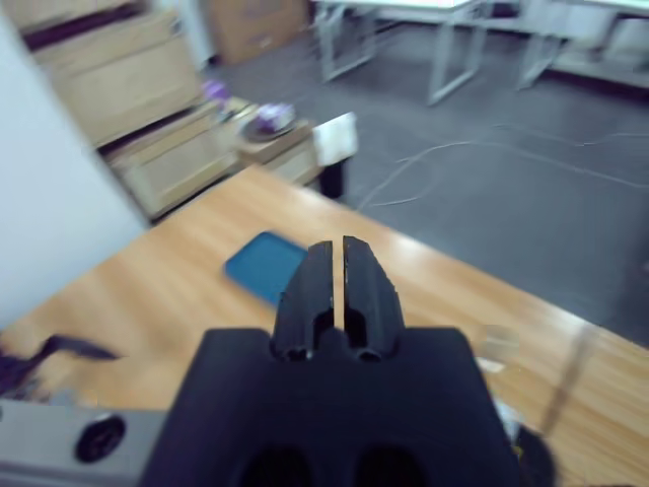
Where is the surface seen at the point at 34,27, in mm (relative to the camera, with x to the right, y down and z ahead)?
(-697, -538, 652)

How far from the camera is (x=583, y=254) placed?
152.9 centimetres

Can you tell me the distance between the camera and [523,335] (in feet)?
1.807

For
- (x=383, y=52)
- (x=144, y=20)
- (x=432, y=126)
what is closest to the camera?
(x=144, y=20)

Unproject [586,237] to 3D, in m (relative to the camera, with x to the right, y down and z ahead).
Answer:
(1.351, -0.108, 1.589)

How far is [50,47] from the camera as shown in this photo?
679 mm

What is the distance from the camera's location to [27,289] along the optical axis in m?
0.738

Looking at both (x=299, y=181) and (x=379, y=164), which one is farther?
(x=379, y=164)

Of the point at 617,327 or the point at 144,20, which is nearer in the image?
the point at 144,20

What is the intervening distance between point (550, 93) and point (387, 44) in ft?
6.959

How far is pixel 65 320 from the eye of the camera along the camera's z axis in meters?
0.675

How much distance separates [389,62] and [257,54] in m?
1.893

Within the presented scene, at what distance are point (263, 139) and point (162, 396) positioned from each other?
1078 millimetres

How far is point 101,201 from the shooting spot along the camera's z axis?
789 mm

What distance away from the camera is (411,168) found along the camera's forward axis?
2133 mm

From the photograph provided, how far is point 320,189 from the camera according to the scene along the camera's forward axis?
1896 millimetres

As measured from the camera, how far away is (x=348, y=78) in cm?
323.6

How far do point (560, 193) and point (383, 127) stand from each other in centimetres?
137.8

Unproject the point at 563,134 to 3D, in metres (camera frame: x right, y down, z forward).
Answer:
(1.703, -0.916, 2.203)

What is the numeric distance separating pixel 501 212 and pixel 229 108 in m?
1.672

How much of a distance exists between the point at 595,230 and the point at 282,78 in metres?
3.319

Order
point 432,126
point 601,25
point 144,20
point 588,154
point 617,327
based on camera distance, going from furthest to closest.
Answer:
point 601,25 > point 432,126 > point 588,154 > point 617,327 > point 144,20

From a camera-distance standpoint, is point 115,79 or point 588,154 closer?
point 115,79
